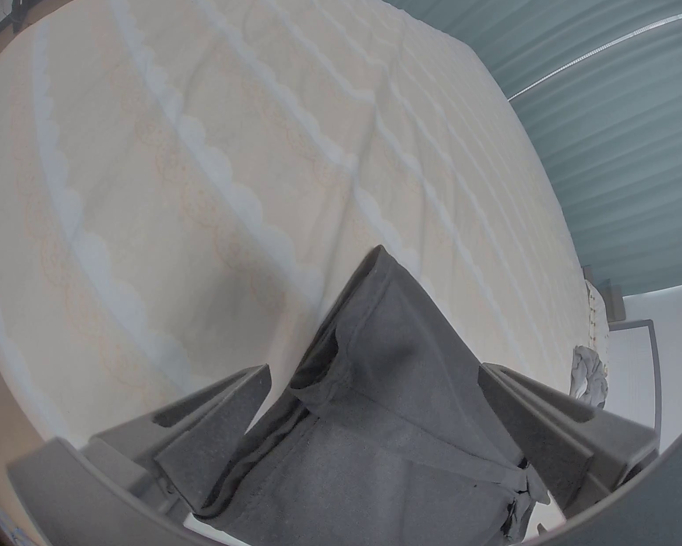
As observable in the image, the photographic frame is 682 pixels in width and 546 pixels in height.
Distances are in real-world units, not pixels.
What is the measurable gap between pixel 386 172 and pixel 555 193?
164.4 cm

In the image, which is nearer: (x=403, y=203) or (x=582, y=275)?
(x=403, y=203)

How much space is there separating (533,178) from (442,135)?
55.0cm

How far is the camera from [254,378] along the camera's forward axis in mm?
85

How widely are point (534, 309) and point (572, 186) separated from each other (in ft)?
4.60

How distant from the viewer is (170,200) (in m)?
0.10

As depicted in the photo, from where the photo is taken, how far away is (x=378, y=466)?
4.74 inches

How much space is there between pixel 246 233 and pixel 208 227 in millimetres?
20

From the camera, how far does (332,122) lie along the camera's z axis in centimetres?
16.0

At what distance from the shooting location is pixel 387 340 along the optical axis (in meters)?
0.14

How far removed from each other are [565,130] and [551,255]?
108.9cm

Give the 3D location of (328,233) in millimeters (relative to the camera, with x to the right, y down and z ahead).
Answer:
(-8, -24, 141)

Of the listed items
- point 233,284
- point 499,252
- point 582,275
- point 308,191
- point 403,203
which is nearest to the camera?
point 233,284

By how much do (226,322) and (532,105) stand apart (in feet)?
5.37

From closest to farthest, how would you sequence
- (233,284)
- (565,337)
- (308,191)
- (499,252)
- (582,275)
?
1. (233,284)
2. (308,191)
3. (499,252)
4. (565,337)
5. (582,275)

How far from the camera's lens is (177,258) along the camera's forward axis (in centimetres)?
9.7

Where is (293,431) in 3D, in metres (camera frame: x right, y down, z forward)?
(-0.026, 0.080, 0.104)

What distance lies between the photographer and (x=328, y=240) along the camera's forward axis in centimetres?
14.0

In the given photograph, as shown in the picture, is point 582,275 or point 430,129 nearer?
point 430,129

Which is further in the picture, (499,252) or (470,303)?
(499,252)

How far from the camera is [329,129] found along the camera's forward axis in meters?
0.16

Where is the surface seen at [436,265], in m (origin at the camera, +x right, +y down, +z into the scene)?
(0.082, -0.006, 0.189)

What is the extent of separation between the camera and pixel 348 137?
16.3 centimetres
